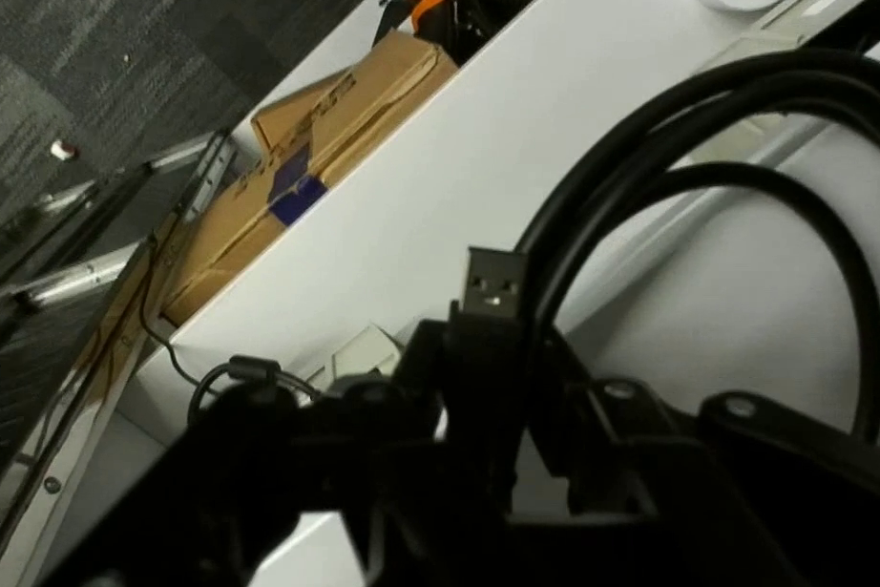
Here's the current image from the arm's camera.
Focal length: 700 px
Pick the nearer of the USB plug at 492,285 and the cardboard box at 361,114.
The USB plug is in front.
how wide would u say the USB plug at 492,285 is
About 0.5 in.
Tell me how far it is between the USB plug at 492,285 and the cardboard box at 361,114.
They're about 18.0 in apart.
